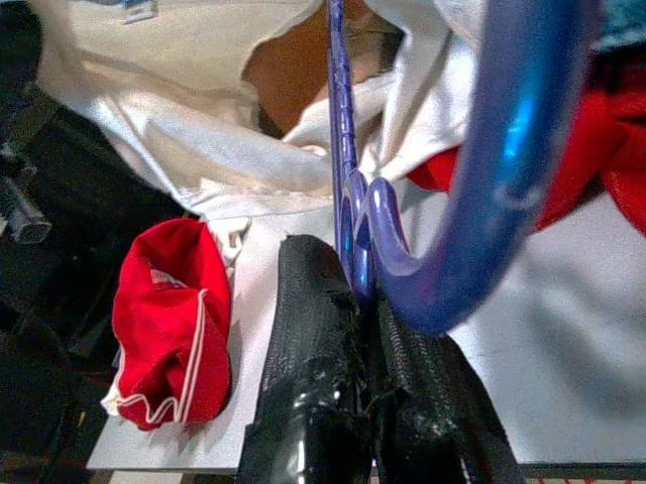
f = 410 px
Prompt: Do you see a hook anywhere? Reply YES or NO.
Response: YES

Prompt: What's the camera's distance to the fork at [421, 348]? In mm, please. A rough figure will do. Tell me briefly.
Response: There isn't a fork in this view.

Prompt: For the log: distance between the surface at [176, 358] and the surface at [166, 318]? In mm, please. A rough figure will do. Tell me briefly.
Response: It's about 68 millimeters.

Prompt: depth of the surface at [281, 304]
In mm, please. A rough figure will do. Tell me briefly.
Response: Roughly 70 millimeters.

